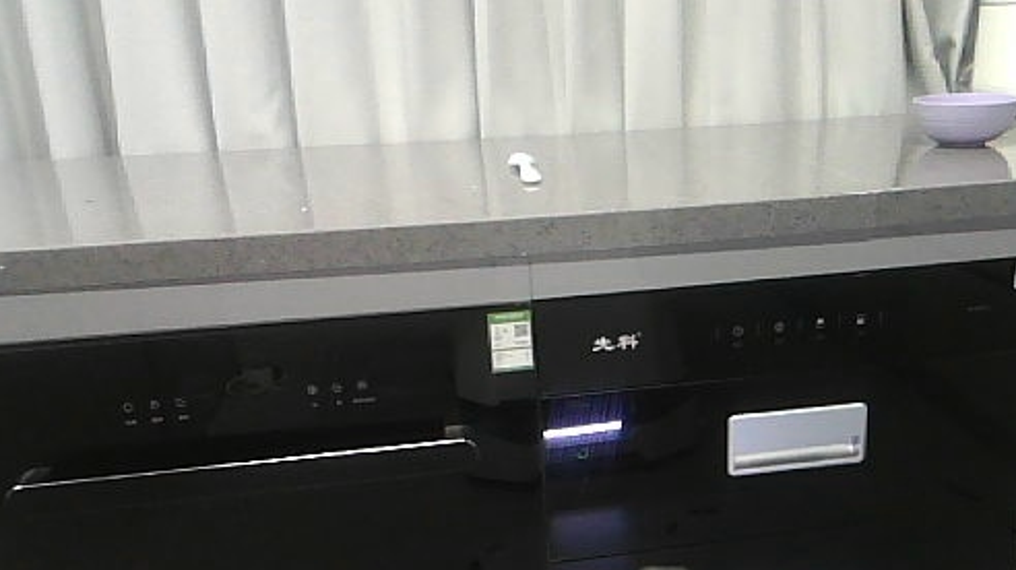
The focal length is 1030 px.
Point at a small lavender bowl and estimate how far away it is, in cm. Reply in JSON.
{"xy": [955, 118], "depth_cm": 128.5}
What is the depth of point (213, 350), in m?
1.022
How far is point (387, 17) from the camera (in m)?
1.536
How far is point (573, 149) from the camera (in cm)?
145.9
